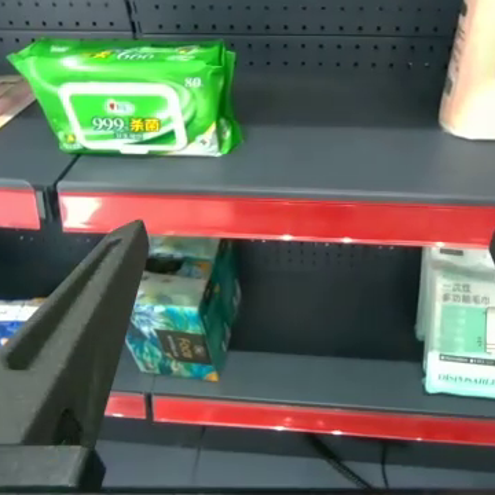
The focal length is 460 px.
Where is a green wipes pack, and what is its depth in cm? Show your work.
Location: (131, 94)
Edges: (35, 95), (230, 99)
Size in pixels = √((230 - 35)² + (99 - 95)²) = 195 px
Real size ≈ 20.0 cm
Distance = focal length · real size / size in pixels = 460 · 20.0 / 195 = 47.2 cm
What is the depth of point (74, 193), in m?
0.46
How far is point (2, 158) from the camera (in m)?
0.51
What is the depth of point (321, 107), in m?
0.58
